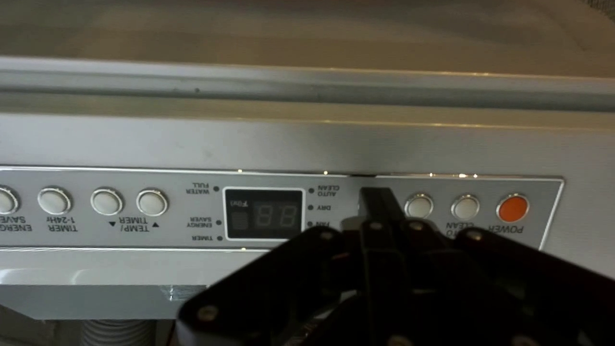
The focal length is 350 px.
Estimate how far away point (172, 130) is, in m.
0.17
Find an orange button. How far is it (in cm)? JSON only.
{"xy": [513, 207], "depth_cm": 19.2}
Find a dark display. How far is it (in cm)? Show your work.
Position in the image: (263, 210)
Edge pixels: (226, 214), (301, 214)
Apparent span = 301 - 226 = 75 px
Actual span ≈ 4.0 cm
Distance = focal length × actual span / apparent span = 350 × 4.0 / 75 = 18.7 cm
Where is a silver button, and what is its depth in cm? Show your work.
Position in the image: (54, 200)
Edge pixels: (38, 201), (70, 201)
Apparent span = 70 - 38 = 32 px
Actual span ≈ 1.6 cm
Distance = focal length × actual span / apparent span = 350 × 1.6 / 32 = 17.5 cm
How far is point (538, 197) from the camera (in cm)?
19.1
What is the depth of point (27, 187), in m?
0.17
